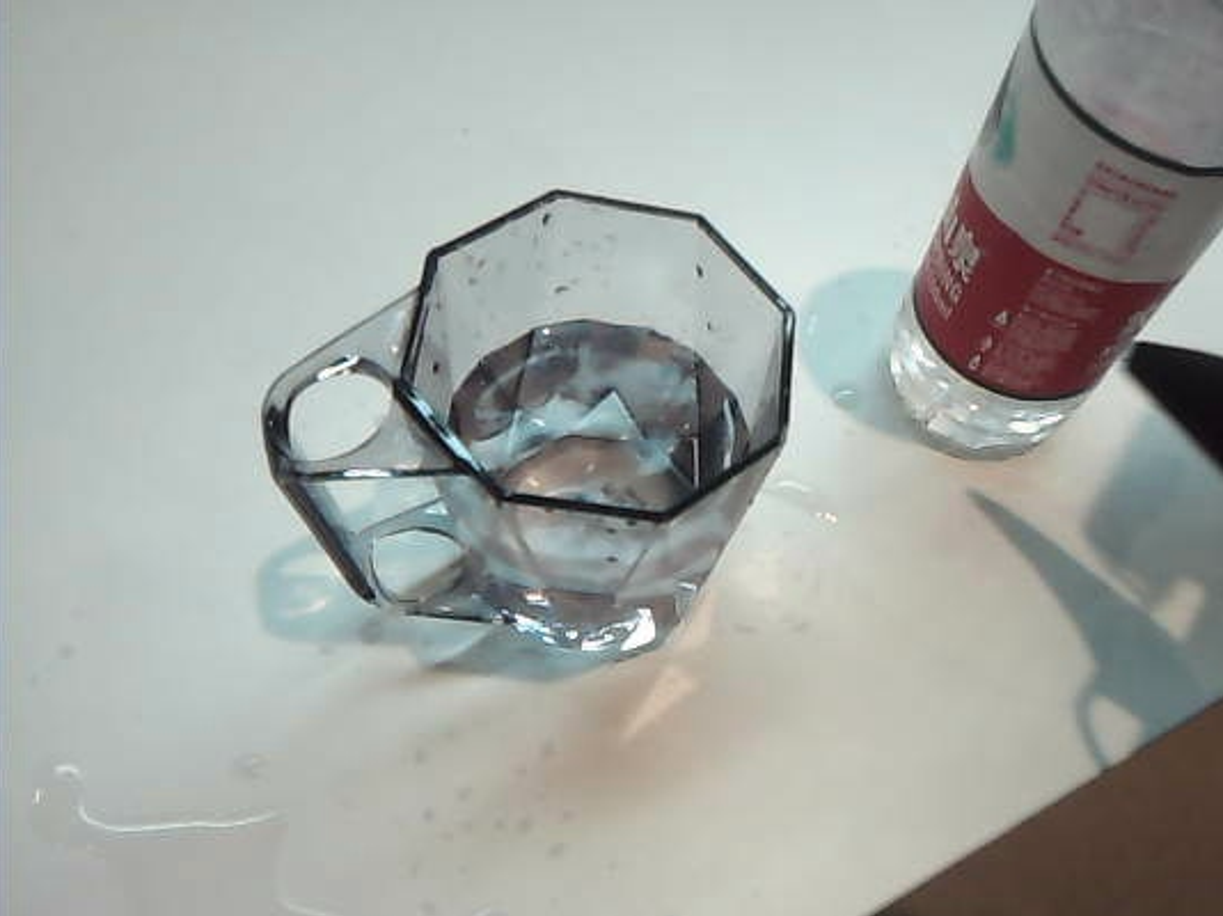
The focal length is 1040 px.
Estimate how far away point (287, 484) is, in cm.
20.7
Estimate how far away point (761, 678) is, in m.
0.293
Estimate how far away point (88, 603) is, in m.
0.274
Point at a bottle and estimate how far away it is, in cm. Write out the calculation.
Position in the image: (1072, 230)
Endpoints: (998, 92), (1200, 253)
Size in pixels = √((1200 − 998)² + (253 − 92)²) = 258 px
Real size ≈ 6.2 cm
Depth = focal length × real size ÷ size in pixels = 1040 × 6.2 ÷ 258 = 25.0 cm
